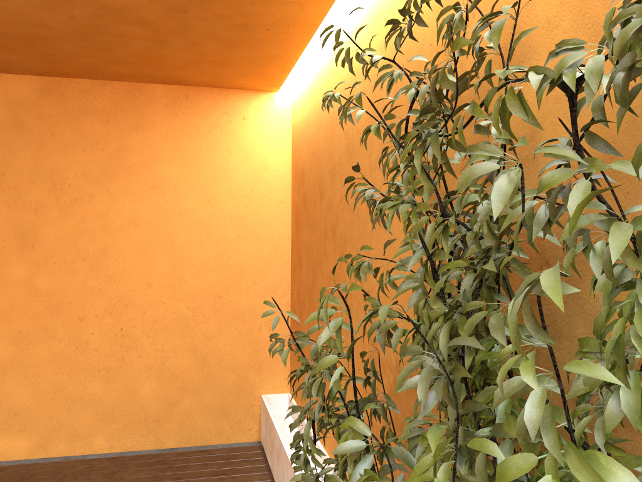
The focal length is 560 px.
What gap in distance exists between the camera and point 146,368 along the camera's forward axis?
15.0 feet

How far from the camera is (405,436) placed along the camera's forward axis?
1499 millimetres

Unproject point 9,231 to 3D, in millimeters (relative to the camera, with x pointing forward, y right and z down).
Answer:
(4311, -2413, -75)

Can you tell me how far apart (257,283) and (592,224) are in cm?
375

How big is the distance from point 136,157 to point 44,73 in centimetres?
90

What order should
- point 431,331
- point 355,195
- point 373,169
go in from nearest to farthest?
point 431,331
point 373,169
point 355,195

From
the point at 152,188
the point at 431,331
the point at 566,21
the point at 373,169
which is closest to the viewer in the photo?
the point at 431,331

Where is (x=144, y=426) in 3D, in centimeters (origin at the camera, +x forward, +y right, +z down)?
(457, -145, 152)

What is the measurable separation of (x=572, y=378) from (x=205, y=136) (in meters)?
3.89

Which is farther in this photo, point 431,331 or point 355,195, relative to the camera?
point 355,195

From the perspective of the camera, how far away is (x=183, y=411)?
4634 millimetres

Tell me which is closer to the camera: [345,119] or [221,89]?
[345,119]

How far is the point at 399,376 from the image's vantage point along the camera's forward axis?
929 millimetres

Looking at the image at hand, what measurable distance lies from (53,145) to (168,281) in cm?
139

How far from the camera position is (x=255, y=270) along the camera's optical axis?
475cm

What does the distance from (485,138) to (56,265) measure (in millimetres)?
3796

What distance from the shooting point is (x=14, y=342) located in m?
4.33

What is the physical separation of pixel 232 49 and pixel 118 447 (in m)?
3.24

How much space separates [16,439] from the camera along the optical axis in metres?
4.35

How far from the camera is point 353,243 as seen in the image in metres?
2.98

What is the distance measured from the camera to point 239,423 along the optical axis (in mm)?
4745

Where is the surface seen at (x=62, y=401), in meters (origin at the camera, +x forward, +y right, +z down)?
(4.42, -2.06, 1.27)
